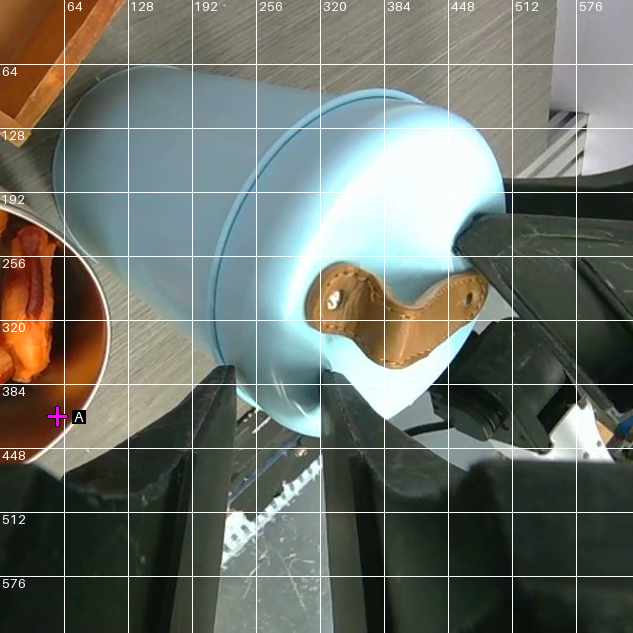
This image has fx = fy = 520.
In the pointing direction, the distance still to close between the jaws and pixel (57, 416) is 2.4 cm.
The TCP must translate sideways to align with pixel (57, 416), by 9.2 cm left.
